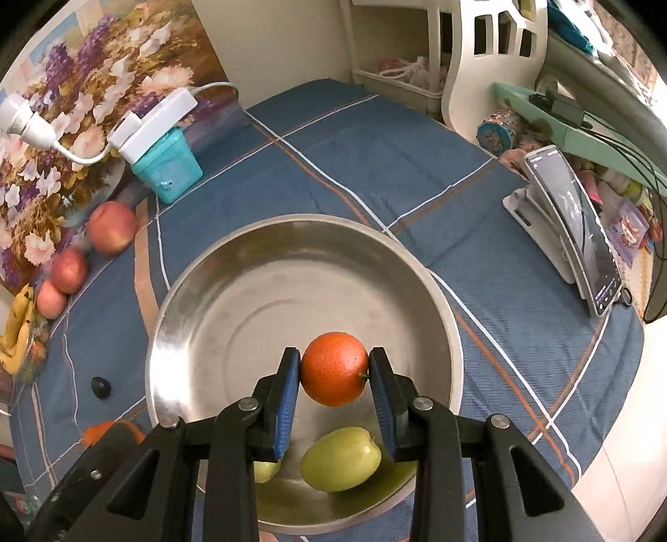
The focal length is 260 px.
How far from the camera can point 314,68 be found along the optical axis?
0.403 metres

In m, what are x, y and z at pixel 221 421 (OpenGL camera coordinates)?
(-0.034, -0.045, -0.064)

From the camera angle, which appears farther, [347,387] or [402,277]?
[402,277]

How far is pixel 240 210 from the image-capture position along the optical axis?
25.5 centimetres

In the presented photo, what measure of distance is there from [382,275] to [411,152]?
0.169m

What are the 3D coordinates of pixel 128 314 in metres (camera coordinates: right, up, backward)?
(-0.224, -0.043, -0.218)

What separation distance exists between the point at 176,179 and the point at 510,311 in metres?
0.390

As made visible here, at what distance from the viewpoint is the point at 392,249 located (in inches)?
6.83

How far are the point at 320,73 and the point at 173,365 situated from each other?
21.37 inches

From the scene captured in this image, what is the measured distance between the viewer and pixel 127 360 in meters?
0.196

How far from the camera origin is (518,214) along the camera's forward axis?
0.674 ft

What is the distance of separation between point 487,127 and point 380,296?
26.7cm

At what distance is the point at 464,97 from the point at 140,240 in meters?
0.471

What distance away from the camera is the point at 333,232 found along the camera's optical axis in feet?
0.640

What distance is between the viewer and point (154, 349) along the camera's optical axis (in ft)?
0.547

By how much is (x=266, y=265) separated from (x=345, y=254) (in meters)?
0.066

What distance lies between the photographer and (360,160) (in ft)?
0.878

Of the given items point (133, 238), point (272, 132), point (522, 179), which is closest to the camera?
point (522, 179)

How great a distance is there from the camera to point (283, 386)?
0.282 ft

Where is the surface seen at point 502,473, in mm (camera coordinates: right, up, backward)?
(44, -50, -41)

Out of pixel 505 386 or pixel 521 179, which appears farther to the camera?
pixel 521 179

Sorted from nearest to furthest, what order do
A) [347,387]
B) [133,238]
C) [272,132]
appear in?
[347,387]
[133,238]
[272,132]
